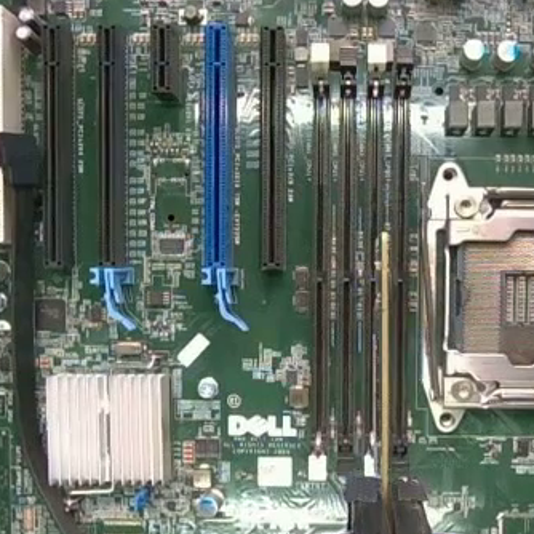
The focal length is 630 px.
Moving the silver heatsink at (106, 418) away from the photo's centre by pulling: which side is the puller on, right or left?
left
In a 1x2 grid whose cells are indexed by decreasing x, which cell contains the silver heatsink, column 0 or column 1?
column 1
